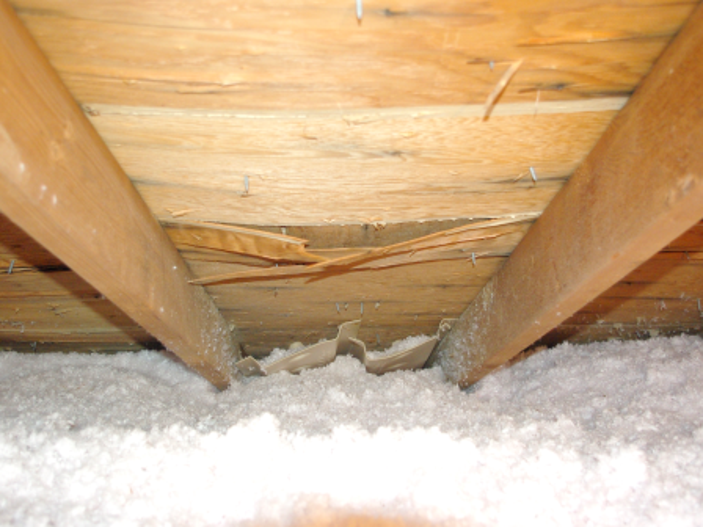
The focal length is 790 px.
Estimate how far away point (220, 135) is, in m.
0.69
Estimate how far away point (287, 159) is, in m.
0.72
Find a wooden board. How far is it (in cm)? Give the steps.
Position in the image: (350, 160)
Endpoints: (124, 165), (590, 146)
Span in pixels = sqrt((590 - 124)**2 + (165 - 146)**2) = 466 px
True span ~ 42.9 cm
Distance = focal length * true span / span in pixels = 790 * 42.9 / 466 = 72.7 cm
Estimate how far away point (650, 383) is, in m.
0.99
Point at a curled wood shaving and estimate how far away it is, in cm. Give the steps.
Position in the image: (366, 256)
Endpoints: (190, 281), (523, 218)
Span in pixels = sqrt((523 - 190)**2 + (281 - 218)**2) = 339 px
True span ~ 36.3 cm
Distance = focal length * true span / span in pixels = 790 * 36.3 / 339 = 84.6 cm
